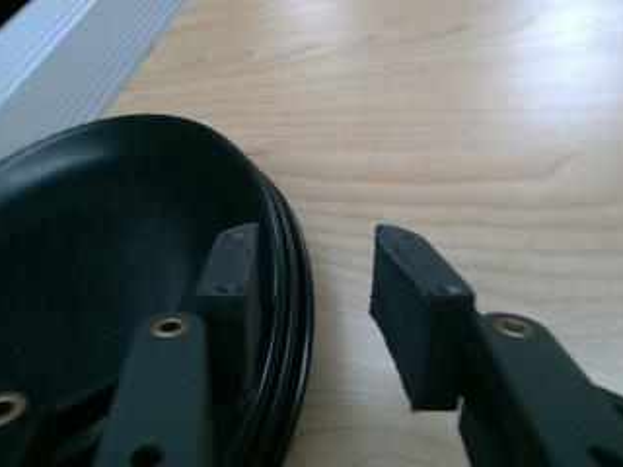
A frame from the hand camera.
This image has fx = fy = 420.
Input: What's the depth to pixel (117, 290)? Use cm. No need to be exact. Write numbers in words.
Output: seventeen centimetres
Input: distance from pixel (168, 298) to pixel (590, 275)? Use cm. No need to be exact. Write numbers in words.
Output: fifteen centimetres
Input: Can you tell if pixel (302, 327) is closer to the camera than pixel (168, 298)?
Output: yep
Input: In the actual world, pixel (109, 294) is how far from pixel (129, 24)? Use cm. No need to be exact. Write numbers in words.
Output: thirty-two centimetres
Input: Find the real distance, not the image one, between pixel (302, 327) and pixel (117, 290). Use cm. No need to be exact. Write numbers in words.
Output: ten centimetres
